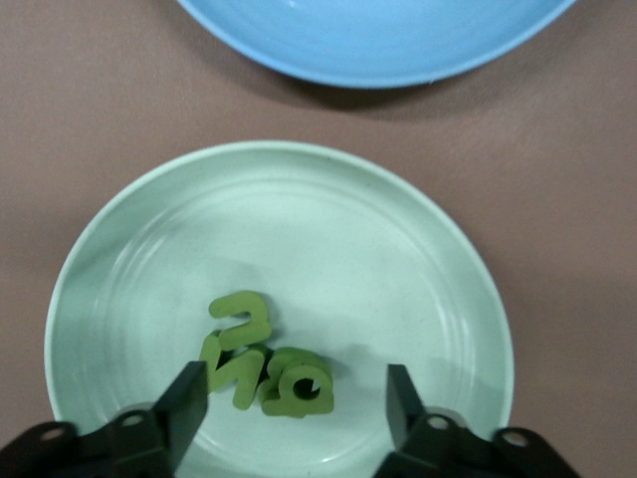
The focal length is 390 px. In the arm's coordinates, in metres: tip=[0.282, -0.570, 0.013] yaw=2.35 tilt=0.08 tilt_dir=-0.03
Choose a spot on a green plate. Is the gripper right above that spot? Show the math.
Green plate: at (372, 281)
Going straight down, the gripper lands at: (297, 387)
Gap right in the image ~ 0.033 m
Gap up in the image ~ 0.043 m
Image right, in the arm's axes = (cos(yaw), sin(yaw)) = (cos(2.35), sin(2.35)) = (-0.703, 0.711)
Image up, in the arm's axes = (-sin(yaw), cos(yaw)) = (-0.711, -0.703)
Move = gap right * image right + gap up * image up = 0.033 * (-0.703, 0.711) + 0.043 * (-0.711, -0.703) = (-0.054, -0.007) m
New position = tip + move = (0.282, -0.570) + (-0.054, -0.007) = (0.228, -0.577) m
Length of the move = sqrt((-0.054)**2 + (-0.007)**2) = 0.054 m
Lined up (within 0.02 m)? 0.054 >= 0.02, so no
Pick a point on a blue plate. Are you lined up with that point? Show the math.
Blue plate: at (370, 44)
Going straight down, the gripper lands at: (297, 387)
Gap right in the image ~ 0.032 m
Gap up in the image ~ 0.141 m
Image right, in the arm's axes = (cos(yaw), sin(yaw)) = (cos(2.35), sin(2.35)) = (-0.703, 0.711)
Image up, in the arm's axes = (-sin(yaw), cos(yaw)) = (-0.711, -0.703)
Move = gap right * image right + gap up * image up = 0.032 * (-0.703, 0.711) + 0.141 * (-0.711, -0.703) = (-0.123, -0.076) m
New position = tip + move = (0.282, -0.570) + (-0.123, -0.076) = (0.159, -0.646) m
Length of the move = sqrt((-0.123)**2 + (-0.076)**2) = 0.145 m
Lined up (within 0.02 m)? 0.145 >= 0.02, so no
